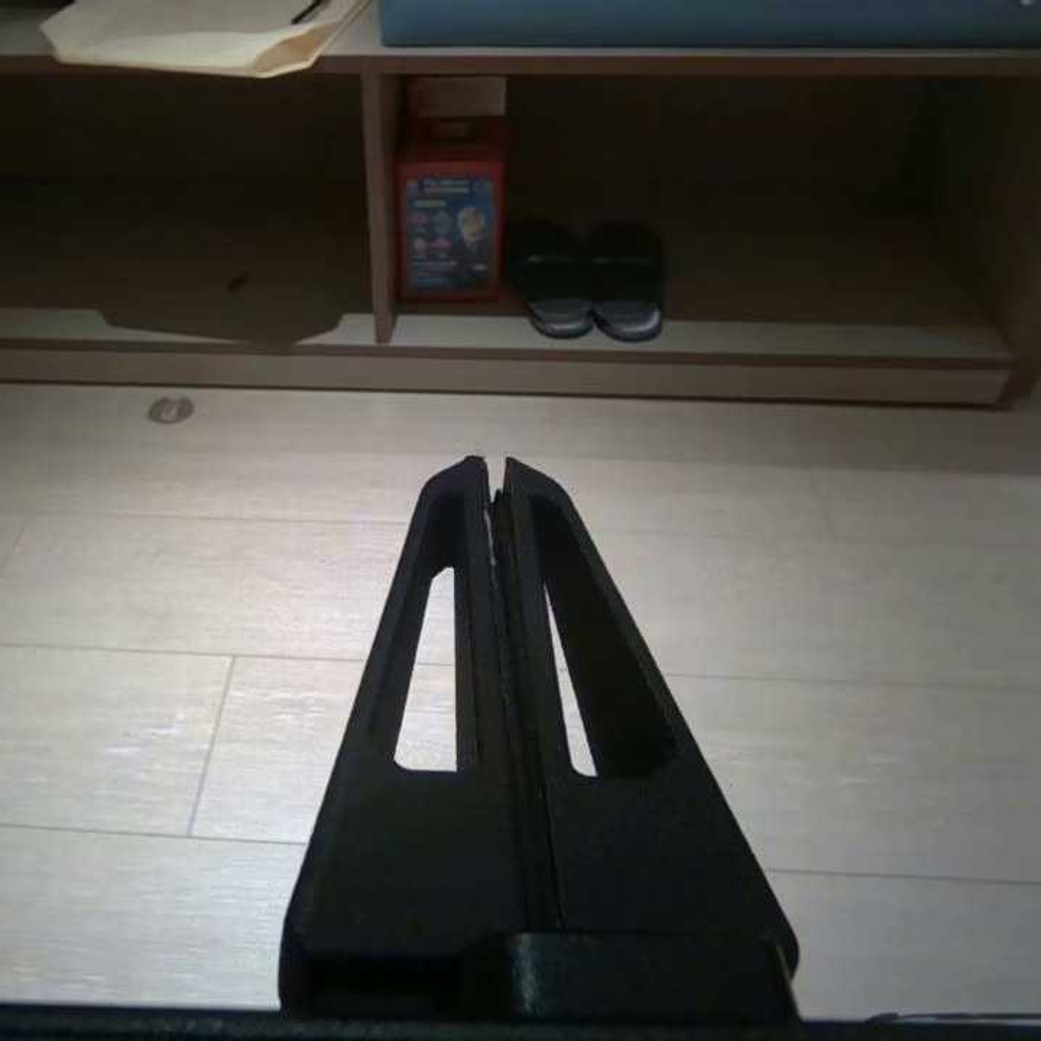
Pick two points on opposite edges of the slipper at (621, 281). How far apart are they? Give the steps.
Actual span ≈ 9.8 cm
Edge pixels: (592, 281), (664, 281)
Apparent span = 664 - 592 = 72 px
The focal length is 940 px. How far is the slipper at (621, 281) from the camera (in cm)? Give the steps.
Depth = focal length * actual span / apparent span = 940 * 9.8 / 72 = 127.9 cm
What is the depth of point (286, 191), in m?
1.508
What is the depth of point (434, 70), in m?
0.977
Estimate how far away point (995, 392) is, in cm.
118.9
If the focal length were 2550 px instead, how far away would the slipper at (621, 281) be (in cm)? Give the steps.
Depth = focal length * actual span / apparent span = 2550 * 9.8 / 72 = 347.1 cm
